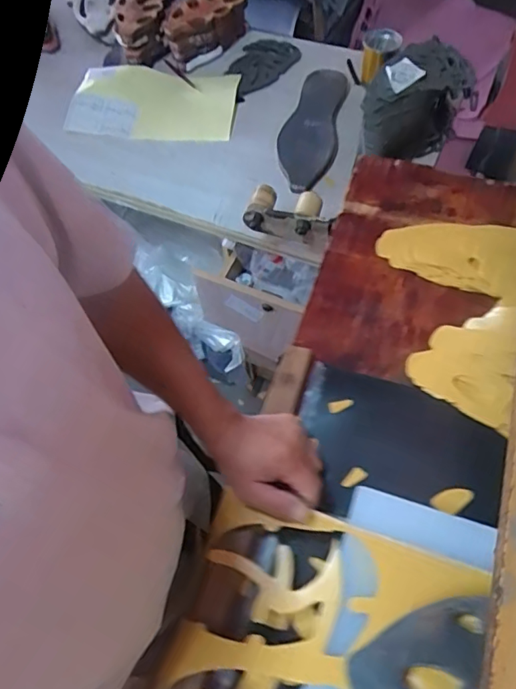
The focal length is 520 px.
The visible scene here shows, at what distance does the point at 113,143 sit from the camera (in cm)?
113.0

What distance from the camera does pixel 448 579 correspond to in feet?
1.615

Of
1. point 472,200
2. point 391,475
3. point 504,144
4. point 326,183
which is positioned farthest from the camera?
point 504,144

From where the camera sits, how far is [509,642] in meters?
0.398

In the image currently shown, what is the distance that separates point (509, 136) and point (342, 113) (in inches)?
26.14

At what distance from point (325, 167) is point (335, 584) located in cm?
75.8

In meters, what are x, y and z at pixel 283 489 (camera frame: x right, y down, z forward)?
(0.026, 0.147, 0.532)

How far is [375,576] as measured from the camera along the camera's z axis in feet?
1.652

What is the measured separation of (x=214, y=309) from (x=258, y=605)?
65.0cm

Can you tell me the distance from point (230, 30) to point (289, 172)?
44.5cm

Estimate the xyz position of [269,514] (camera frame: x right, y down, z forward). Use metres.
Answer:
(0.012, 0.173, 0.537)

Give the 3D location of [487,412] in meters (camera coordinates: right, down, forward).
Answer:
(0.262, 0.077, 0.597)

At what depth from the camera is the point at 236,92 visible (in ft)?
3.805

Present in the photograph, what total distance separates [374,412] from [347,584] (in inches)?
7.80

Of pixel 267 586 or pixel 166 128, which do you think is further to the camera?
pixel 166 128

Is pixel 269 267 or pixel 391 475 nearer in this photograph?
pixel 391 475

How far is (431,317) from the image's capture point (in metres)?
0.676

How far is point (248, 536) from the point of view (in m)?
0.549

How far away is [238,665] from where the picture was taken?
1.557ft

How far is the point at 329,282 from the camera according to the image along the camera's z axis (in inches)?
28.48

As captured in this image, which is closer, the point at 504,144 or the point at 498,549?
the point at 498,549

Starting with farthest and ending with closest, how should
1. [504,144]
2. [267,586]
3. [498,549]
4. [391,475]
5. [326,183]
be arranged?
1. [504,144]
2. [326,183]
3. [391,475]
4. [267,586]
5. [498,549]

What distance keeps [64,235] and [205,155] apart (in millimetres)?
767
